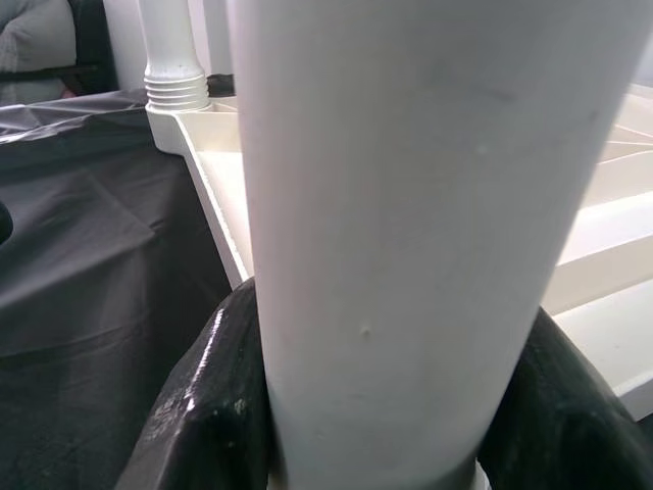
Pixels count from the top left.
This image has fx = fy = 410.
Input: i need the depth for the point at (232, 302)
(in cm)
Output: About 7.1 centimeters.
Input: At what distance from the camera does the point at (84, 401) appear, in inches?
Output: About 6.1 inches.
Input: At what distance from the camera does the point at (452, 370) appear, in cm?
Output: About 5.3 centimeters.
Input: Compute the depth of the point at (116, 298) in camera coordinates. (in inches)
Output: About 8.2 inches.
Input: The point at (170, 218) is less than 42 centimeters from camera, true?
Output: Yep.
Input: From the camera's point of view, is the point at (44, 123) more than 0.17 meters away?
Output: Yep.
